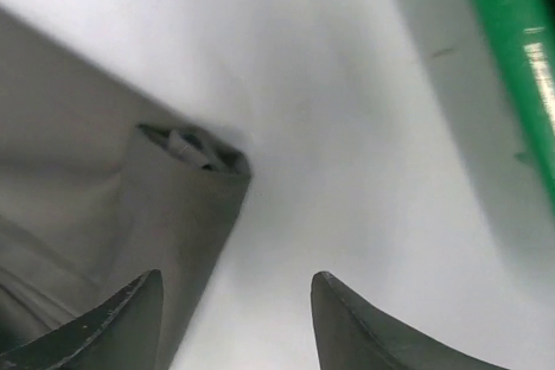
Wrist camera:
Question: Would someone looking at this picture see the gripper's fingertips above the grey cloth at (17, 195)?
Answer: No.

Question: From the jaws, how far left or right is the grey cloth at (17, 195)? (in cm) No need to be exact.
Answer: 11 cm to the left.

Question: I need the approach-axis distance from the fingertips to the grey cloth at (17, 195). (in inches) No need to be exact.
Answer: 3 in.

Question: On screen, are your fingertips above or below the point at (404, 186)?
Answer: Below.

